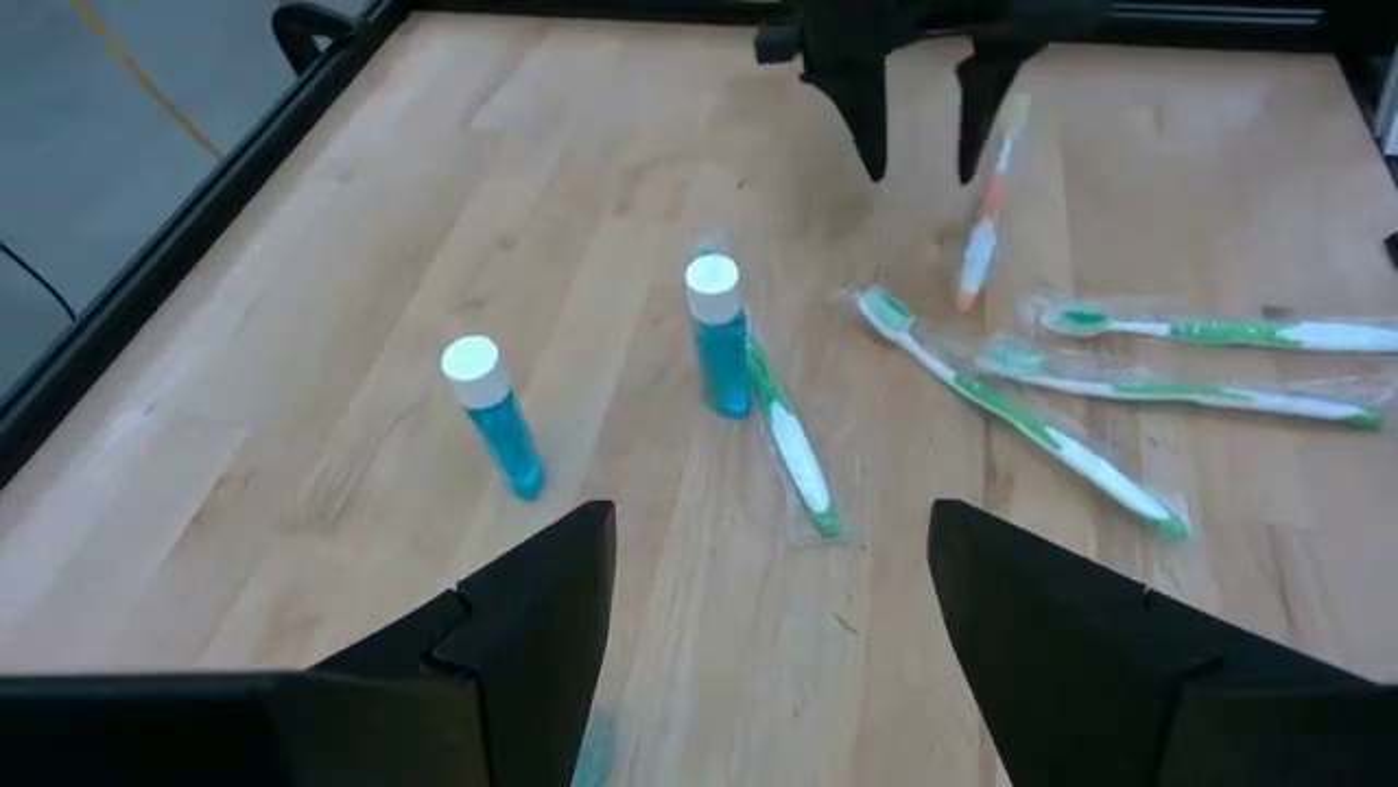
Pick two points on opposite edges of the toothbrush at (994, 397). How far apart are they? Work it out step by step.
True span ≈ 19.0 cm
Edge pixels: (860, 295), (1180, 538)
Span in pixels = √((1180 − 860)² + (538 − 295)²) = 402 px
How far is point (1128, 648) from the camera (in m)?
0.063
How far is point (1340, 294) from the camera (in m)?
0.374
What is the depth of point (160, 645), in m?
0.311
